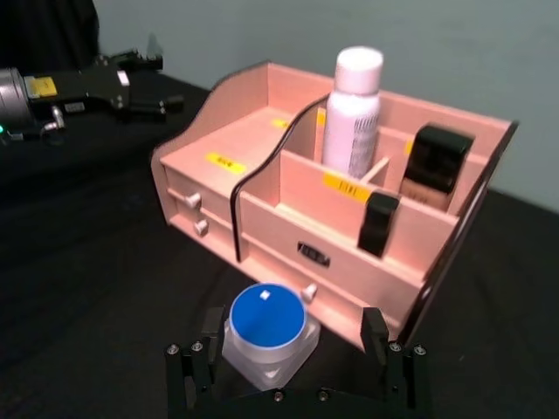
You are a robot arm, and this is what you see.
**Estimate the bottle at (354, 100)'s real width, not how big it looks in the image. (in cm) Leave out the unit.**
4.0

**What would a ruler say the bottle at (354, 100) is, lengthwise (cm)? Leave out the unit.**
10.0

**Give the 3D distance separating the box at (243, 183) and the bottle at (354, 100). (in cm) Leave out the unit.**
11.1

